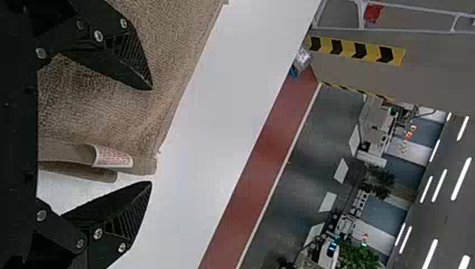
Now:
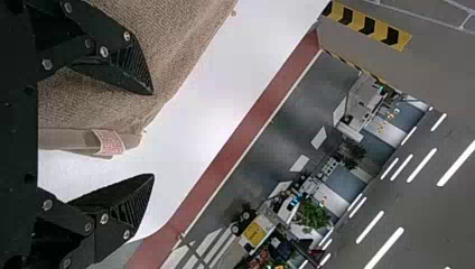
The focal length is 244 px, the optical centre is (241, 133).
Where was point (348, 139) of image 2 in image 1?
[372, 166]
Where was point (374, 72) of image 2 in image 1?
[379, 92]
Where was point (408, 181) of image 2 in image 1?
[452, 198]
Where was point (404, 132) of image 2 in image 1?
[429, 148]
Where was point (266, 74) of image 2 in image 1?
[266, 95]
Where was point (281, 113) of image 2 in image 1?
[296, 153]
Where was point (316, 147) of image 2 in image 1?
[340, 181]
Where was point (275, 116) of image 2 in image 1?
[289, 156]
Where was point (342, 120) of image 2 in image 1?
[359, 148]
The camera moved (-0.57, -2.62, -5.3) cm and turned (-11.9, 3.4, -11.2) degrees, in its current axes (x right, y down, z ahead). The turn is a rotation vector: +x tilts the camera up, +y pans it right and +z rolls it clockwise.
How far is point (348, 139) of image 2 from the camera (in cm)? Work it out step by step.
Match in image 1: (372, 166)
Lens distortion: small
With the camera's turn undone = (372, 166) rotated by (11.9, -3.4, 11.2) degrees = (348, 138)
Shift in y = 138 − 139 = -1 px, too small to triangulate
Estimated depth ≈ 1348.9 cm
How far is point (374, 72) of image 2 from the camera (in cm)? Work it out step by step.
Match in image 1: (379, 92)
Lens distortion: small
With the camera's turn undone = (379, 92) rotated by (11.9, -3.4, 11.2) degrees = (377, 67)
Shift in y = 67 − 72 = -5 px, too small to triangulate
Estimated depth ≈ 238.6 cm
